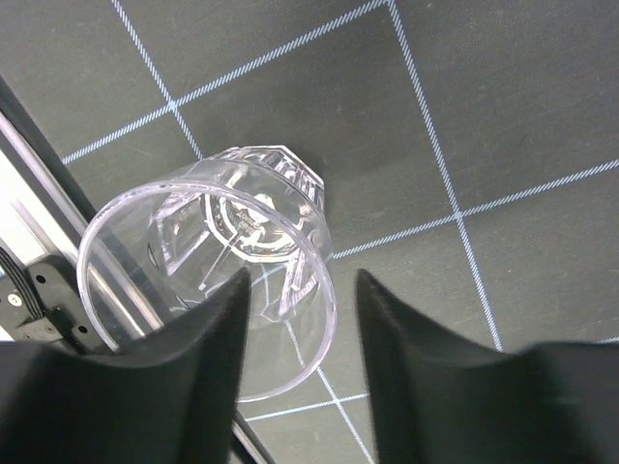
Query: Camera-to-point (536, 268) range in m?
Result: 0.198 meters
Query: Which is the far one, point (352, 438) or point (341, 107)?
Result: point (352, 438)
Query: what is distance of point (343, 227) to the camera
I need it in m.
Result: 0.201 meters
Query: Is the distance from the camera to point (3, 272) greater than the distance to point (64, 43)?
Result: yes
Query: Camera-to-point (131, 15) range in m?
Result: 0.168 meters
